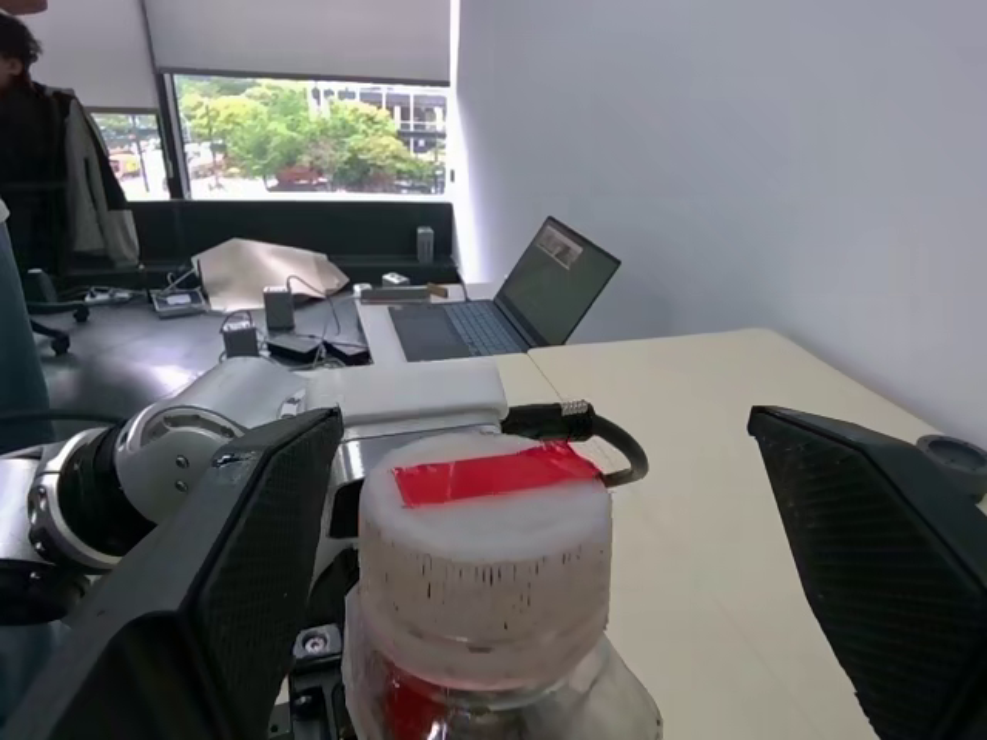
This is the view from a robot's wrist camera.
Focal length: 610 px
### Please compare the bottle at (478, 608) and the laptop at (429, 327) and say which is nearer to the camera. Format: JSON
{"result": "bottle"}

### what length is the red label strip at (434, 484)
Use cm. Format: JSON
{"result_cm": 3.0}

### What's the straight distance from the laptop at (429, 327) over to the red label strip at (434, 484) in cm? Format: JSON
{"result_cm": 88.8}

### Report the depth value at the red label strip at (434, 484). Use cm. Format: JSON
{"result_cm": 8.8}

